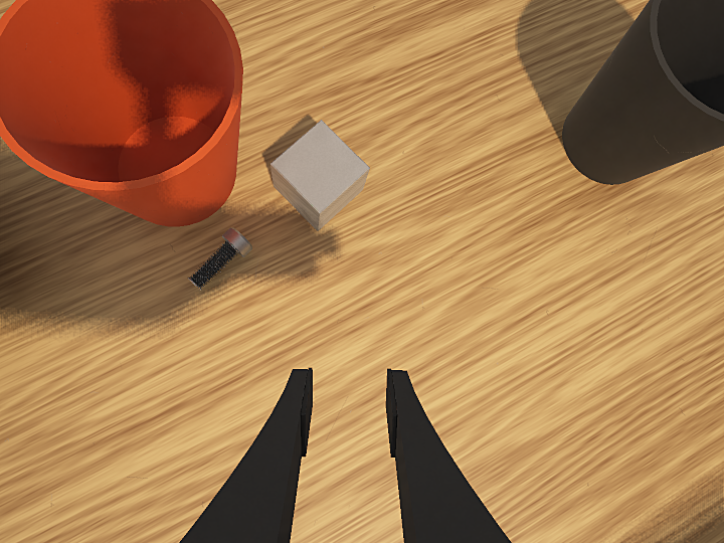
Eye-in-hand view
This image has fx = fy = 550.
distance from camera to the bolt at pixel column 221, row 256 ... 274 mm
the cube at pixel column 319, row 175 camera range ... 263 mm
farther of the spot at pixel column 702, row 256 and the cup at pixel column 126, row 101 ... The spot at pixel column 702, row 256
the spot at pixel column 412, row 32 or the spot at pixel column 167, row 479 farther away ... The spot at pixel column 412, row 32
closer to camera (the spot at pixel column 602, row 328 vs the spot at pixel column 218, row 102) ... The spot at pixel column 218, row 102
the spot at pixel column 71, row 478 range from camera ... 258 mm
